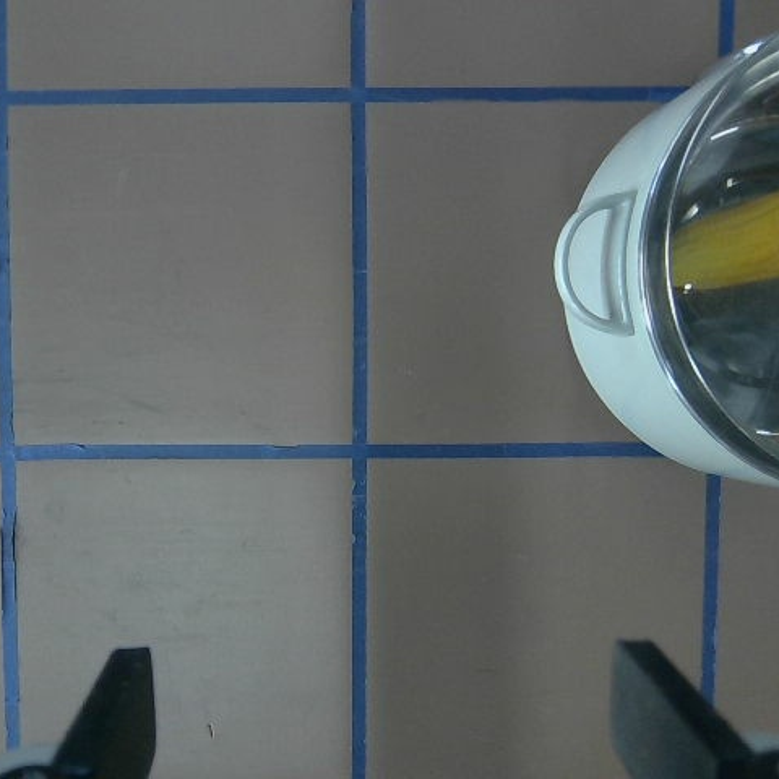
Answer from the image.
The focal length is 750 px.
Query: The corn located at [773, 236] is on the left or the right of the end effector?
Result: right
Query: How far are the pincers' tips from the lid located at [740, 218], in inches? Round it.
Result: about 15 in
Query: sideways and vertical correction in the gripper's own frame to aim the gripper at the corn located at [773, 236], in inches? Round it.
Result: 9 in right / 5 in up
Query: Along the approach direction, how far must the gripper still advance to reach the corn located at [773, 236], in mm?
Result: about 268 mm
